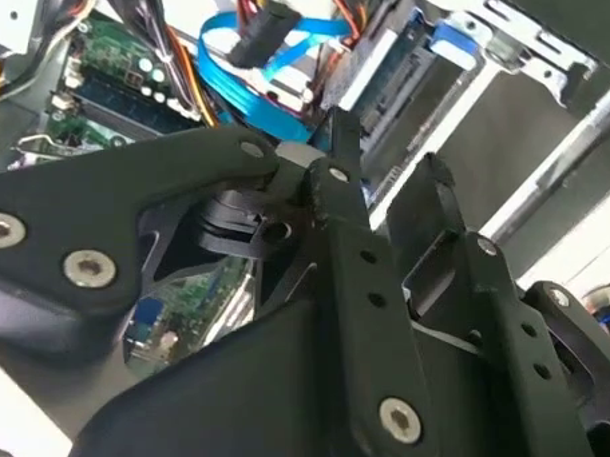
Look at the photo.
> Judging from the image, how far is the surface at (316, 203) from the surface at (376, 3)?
6.8 in
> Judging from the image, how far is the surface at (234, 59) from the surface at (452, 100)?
3.5 in
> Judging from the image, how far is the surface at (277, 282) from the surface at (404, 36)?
5.1 in
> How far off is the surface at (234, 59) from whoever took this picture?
6.7 in
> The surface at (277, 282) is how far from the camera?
4.5 in
